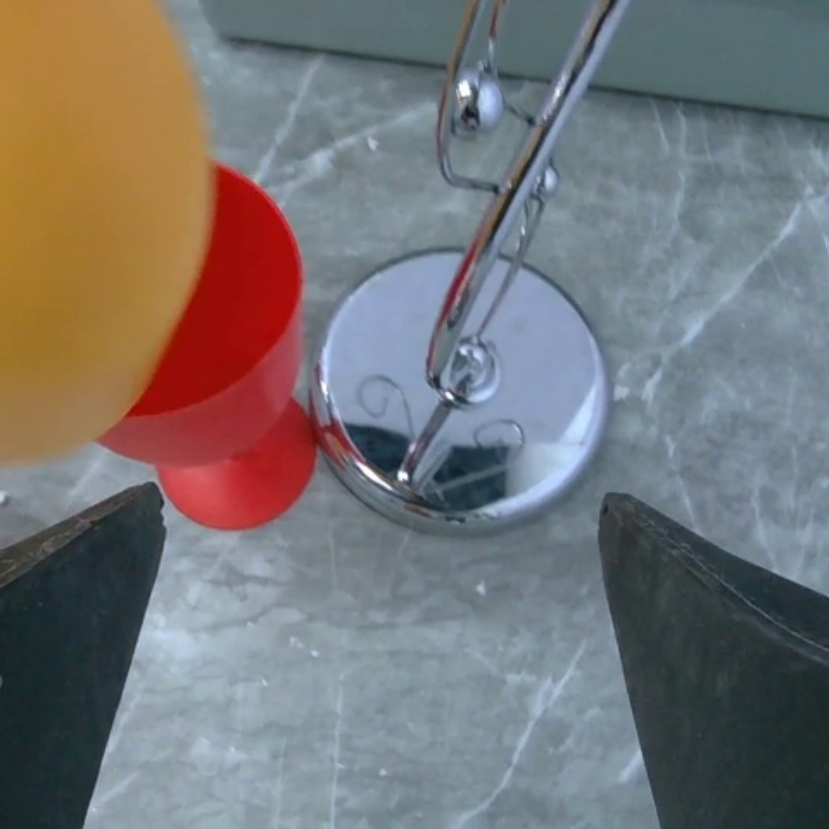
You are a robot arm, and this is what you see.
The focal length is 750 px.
How far must you still advance to be level with the red goblet near (216, 423), in centimeters?
=> 5.7
Looking at the image, is the red goblet near (216, 423) situated on the gripper's left or right?
=> left
